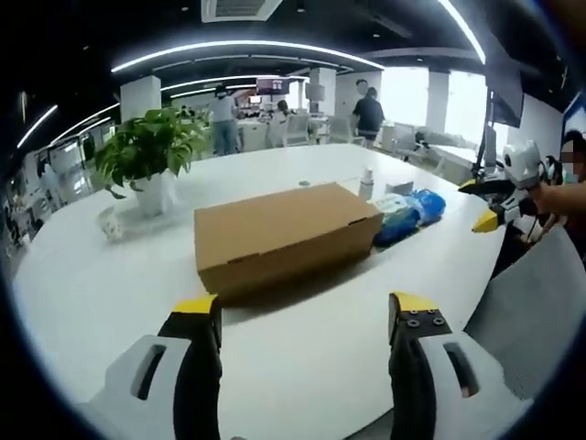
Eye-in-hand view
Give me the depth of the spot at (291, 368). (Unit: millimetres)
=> I'd estimate 177 millimetres.
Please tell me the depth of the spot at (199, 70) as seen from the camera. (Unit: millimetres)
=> It's roughly 4017 millimetres from the lens.
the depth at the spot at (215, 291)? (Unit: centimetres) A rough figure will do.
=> About 23 centimetres from the camera.
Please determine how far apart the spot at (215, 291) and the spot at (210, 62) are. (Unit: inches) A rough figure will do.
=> It's about 239 inches.
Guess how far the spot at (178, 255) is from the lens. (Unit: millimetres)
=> Depth: 335 millimetres.
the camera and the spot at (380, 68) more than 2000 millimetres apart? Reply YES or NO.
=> YES
